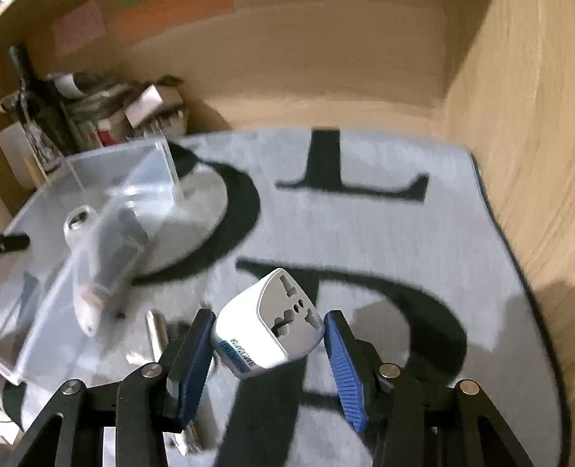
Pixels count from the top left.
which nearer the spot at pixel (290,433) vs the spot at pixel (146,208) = The spot at pixel (290,433).
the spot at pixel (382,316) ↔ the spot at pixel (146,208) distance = 27.5 cm.
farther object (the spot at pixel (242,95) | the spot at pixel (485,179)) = The spot at pixel (242,95).
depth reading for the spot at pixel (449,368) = 14.9 cm.
